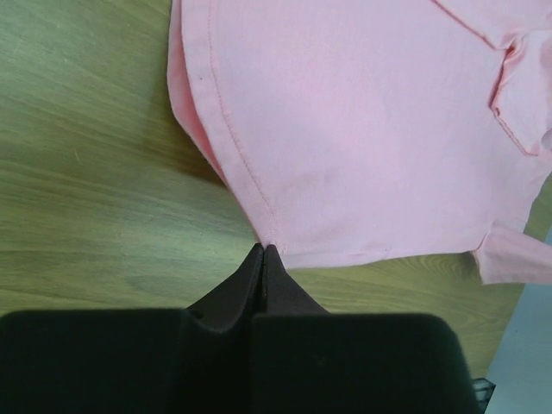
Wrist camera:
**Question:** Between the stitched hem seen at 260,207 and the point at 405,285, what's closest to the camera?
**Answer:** the stitched hem seen at 260,207

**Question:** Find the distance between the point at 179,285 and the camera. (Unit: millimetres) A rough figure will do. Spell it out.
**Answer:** two hundred thirty-nine millimetres

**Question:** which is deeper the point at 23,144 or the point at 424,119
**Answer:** the point at 424,119

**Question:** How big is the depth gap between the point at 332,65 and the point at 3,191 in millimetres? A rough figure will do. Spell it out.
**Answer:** eighty-nine millimetres

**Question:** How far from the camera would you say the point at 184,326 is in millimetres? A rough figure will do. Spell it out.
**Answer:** thirty-eight millimetres

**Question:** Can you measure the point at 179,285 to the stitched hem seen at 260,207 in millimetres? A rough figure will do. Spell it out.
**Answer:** eighty millimetres

